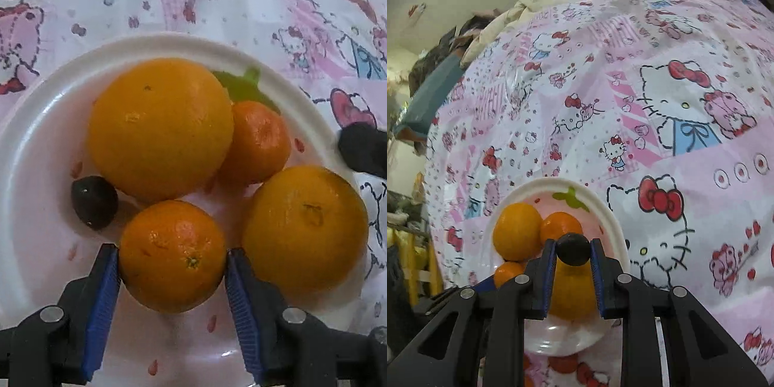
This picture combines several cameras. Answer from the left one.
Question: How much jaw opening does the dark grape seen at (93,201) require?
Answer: 0.021 metres.

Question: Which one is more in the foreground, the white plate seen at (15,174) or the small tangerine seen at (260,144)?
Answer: The white plate.

